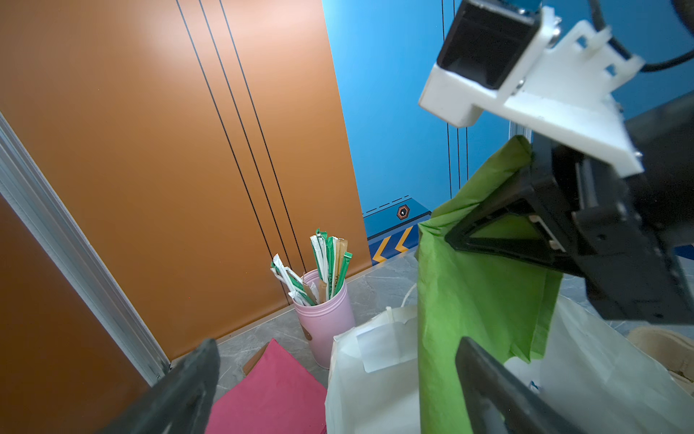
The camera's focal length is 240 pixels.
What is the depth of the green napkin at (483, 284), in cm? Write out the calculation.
True size: about 9.9 cm
Opposite edges: (417, 285), (559, 283)
Size in the image = sqrt((559 - 417)^2 + (285 - 283)^2) = 142 px
Depth = focal length * true size / size in the image = 240 * 9.9 / 142 = 16.7 cm
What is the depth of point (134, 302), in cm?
55.8
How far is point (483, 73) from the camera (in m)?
0.104
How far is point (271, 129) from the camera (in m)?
0.555
